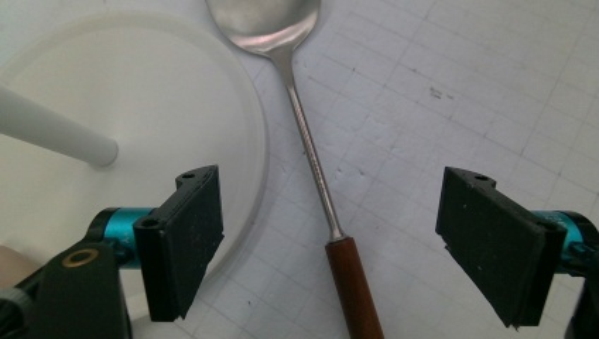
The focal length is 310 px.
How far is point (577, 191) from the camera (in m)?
0.183
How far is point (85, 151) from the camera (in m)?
0.174
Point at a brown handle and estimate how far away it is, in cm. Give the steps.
Location: (365, 324)
Opposite edges: (339, 295), (367, 287)
Size in the image = sqrt((367 - 339)^2 + (295 - 287)^2) = 29 px
Actual size ≈ 1.6 cm
Depth = focal length * actual size / size in the image = 310 * 1.6 / 29 = 17.1 cm
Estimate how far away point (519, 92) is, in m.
0.197
